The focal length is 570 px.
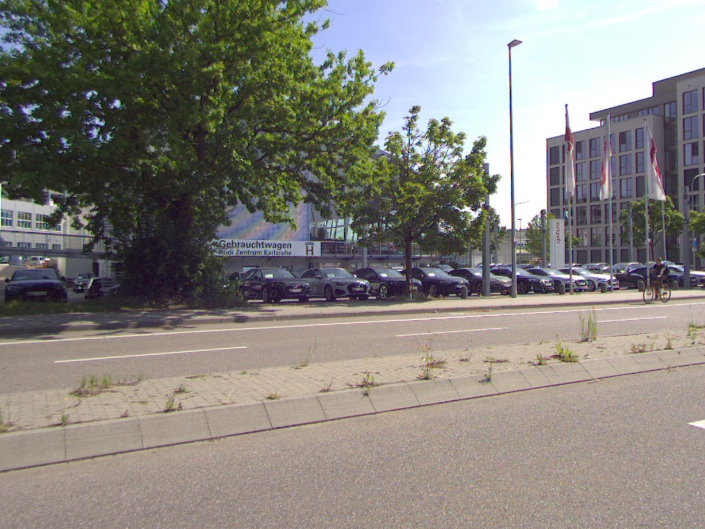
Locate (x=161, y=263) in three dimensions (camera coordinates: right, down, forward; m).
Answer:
(-5.90, -0.02, 17.46)

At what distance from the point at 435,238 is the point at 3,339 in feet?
48.1

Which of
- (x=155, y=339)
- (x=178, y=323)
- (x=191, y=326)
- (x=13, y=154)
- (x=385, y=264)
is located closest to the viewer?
(x=155, y=339)

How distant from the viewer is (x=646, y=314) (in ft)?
46.8

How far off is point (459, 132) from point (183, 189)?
12014mm

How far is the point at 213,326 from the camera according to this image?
1220 cm

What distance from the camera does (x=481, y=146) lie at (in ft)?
74.2

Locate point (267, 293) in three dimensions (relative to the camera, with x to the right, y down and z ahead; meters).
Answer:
(-3.31, 1.08, 22.05)

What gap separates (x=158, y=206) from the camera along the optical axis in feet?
57.7

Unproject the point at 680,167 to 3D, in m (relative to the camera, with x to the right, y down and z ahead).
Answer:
(46.22, -13.26, 79.54)

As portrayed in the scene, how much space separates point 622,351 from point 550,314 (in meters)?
7.62

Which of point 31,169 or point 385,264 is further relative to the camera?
point 385,264

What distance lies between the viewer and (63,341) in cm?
1000

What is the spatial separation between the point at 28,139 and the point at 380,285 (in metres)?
14.6

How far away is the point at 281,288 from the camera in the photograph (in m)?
21.7

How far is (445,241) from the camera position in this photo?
21892 millimetres

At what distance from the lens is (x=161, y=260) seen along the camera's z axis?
690 inches

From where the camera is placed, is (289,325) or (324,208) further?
(324,208)

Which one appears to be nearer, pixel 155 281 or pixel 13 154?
pixel 13 154

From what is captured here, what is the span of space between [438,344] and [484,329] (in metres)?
2.70

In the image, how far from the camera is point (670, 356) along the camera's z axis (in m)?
7.54

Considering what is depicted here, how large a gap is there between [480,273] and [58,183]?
17.7m

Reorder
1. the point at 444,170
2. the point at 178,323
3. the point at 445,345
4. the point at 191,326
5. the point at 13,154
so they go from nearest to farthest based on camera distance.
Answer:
the point at 445,345 → the point at 191,326 → the point at 178,323 → the point at 13,154 → the point at 444,170
